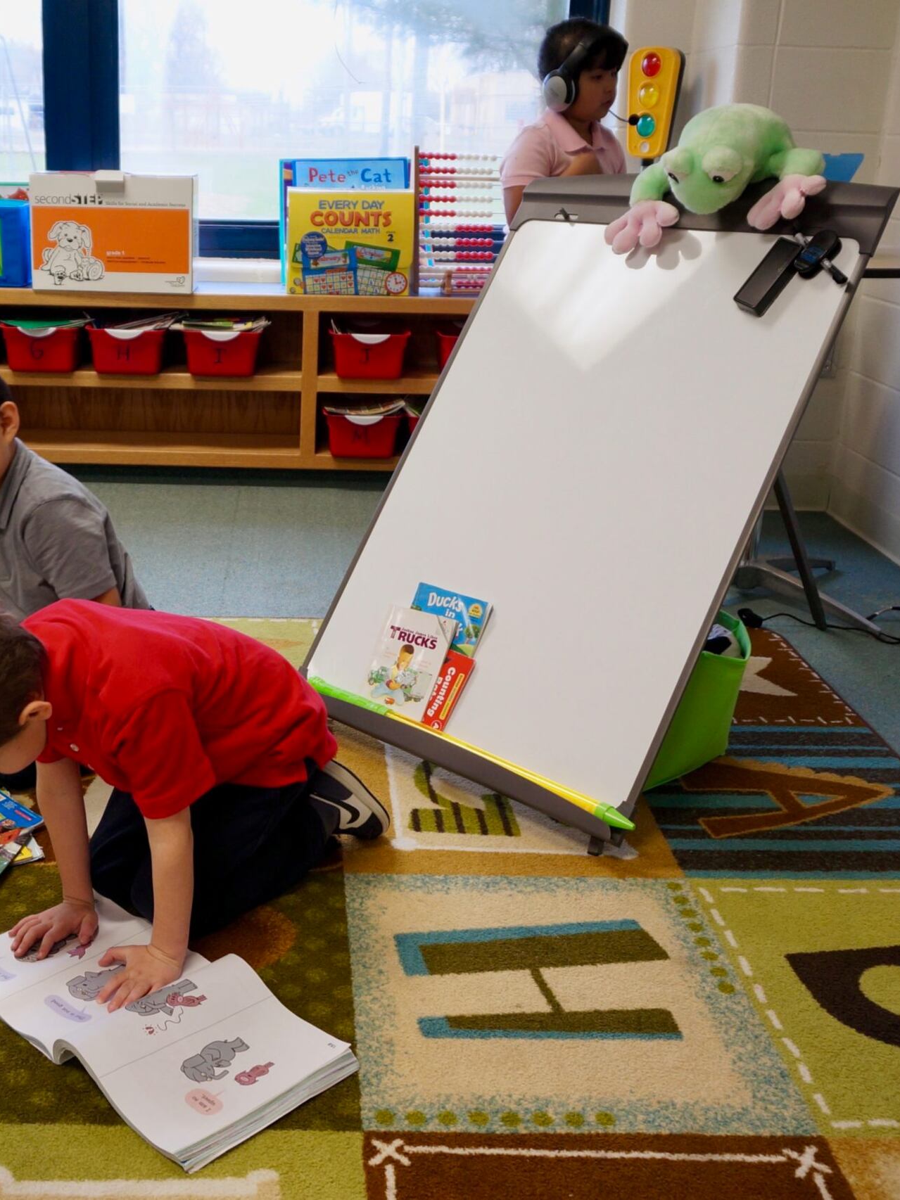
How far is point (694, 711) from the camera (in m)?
2.008
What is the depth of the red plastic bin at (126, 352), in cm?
363.3
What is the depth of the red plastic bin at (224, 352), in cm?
365.0
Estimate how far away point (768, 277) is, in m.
1.866
